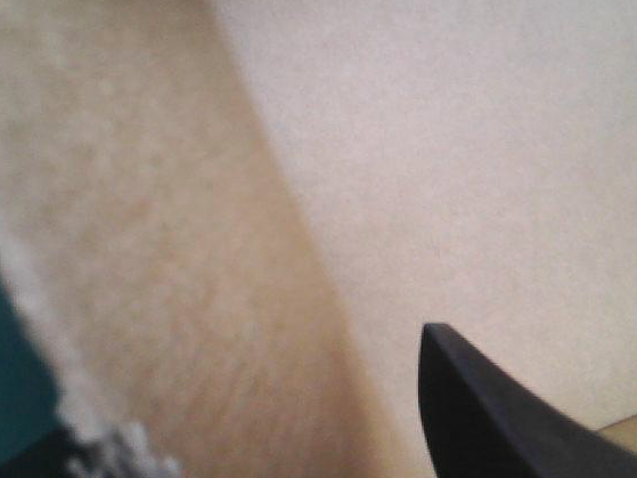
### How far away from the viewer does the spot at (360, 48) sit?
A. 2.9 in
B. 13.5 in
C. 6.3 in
C

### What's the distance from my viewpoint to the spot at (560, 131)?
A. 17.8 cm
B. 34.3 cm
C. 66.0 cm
A

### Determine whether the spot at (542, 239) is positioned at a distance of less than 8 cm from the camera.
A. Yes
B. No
B

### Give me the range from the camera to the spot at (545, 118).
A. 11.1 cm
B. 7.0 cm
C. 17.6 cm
C

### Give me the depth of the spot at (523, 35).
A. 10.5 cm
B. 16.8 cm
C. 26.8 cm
B

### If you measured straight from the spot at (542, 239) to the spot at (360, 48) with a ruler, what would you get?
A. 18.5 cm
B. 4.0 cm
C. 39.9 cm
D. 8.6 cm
D

